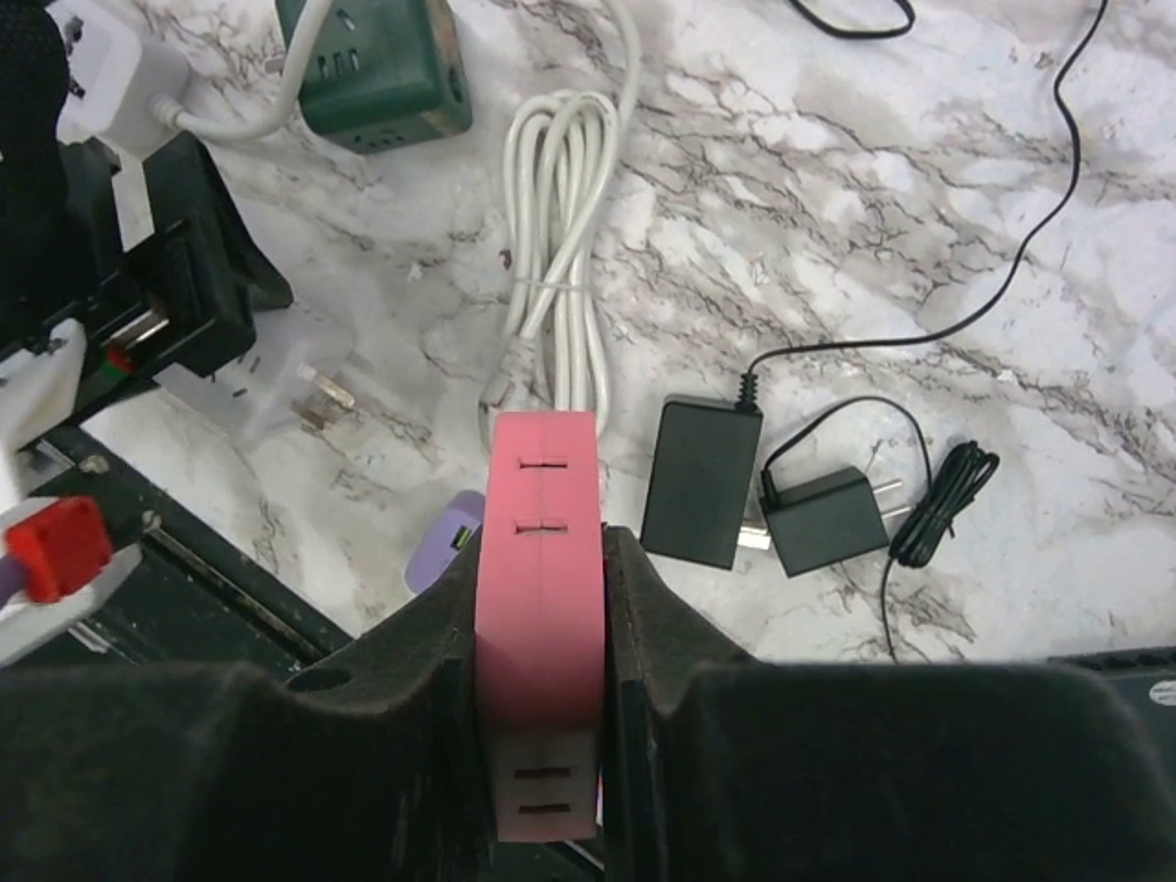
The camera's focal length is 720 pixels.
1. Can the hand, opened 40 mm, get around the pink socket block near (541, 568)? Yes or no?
yes
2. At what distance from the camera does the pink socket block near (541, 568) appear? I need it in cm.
The camera is 9 cm from the pink socket block near (541, 568).
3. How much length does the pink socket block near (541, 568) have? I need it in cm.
6 cm end to end.
